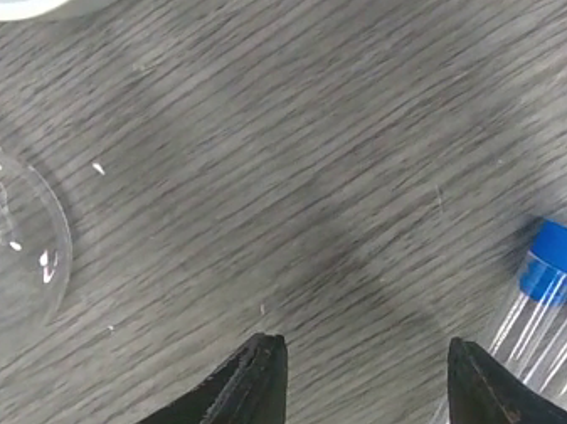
Relative to the gripper, the blue cap at (x=564, y=251) is on the right.
The approach depth from the fingertips to the blue cap at (x=564, y=251) is about 15 millimeters.
